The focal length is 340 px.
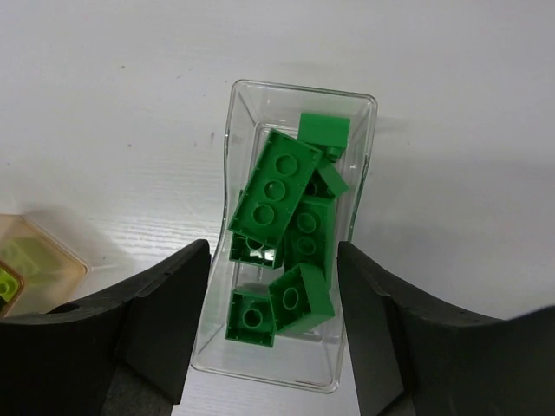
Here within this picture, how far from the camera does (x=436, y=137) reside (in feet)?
0.80

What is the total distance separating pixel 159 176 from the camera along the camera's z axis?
0.828 feet

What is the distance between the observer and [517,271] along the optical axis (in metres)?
0.23

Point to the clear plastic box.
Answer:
(260, 100)

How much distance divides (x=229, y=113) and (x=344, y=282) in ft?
0.55

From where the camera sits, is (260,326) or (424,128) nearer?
(260,326)

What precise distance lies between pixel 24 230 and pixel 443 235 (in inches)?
12.05

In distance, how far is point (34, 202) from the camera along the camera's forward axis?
0.26 metres

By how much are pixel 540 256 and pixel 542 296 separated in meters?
0.03

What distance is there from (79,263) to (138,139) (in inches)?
4.03

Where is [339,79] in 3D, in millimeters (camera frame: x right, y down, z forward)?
(40, -93, 249)

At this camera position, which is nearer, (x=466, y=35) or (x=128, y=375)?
(x=128, y=375)

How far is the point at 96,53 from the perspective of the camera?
0.856 ft

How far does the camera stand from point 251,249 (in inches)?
8.23

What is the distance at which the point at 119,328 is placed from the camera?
0.07m

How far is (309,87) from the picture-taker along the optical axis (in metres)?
0.25

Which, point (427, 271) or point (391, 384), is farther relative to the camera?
point (427, 271)

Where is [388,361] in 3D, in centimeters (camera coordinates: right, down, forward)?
(2.2, 3.4, 7.3)
